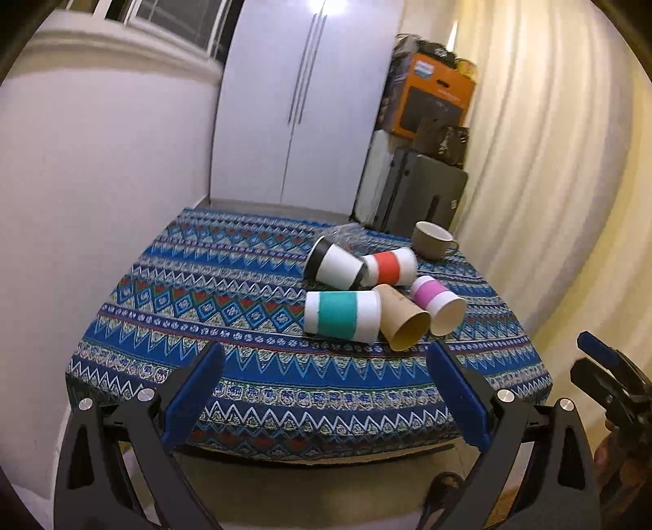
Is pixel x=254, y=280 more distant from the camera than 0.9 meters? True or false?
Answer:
false
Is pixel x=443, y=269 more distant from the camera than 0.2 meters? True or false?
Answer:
true
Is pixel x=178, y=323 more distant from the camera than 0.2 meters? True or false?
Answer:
true
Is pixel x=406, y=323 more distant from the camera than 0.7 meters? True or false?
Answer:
false
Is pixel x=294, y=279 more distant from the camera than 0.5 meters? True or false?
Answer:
false
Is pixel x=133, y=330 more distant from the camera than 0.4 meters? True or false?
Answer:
false
